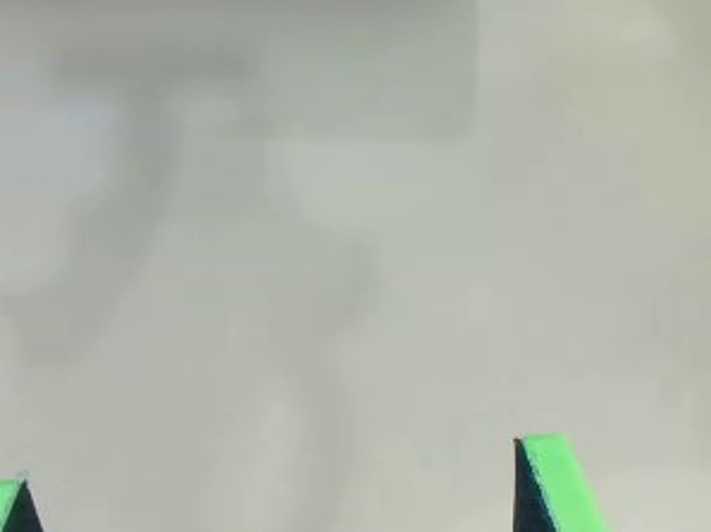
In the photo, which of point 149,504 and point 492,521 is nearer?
point 149,504

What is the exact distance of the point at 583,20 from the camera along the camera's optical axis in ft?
1.274

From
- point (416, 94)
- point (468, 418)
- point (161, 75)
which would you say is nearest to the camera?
point (161, 75)

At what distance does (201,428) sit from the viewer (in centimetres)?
37.6

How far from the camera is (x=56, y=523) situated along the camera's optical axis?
0.368 m

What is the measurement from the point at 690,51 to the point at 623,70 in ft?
0.137

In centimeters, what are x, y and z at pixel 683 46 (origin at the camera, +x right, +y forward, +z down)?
(16.5, 40.2, -10.7)

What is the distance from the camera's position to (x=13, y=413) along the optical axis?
14.04 inches

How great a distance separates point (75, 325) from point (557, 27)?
0.839 feet

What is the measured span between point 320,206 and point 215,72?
0.073m

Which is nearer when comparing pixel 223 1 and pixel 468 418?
pixel 223 1

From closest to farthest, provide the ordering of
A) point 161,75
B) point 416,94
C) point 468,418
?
1. point 161,75
2. point 416,94
3. point 468,418

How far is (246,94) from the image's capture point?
0.360 metres

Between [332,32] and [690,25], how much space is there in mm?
184

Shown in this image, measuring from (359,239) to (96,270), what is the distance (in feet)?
0.375

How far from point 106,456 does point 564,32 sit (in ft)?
0.935

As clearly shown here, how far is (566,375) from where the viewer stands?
1.351 ft

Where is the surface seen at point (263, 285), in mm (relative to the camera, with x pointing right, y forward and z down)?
(-39, 373, 8)

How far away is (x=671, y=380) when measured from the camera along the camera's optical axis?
1.399 feet

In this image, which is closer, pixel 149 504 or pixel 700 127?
pixel 149 504

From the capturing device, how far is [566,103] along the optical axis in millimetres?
392

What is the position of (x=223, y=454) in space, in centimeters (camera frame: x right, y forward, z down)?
(-5.8, 38.0, 8.5)

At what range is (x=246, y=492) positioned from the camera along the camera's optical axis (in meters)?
0.385
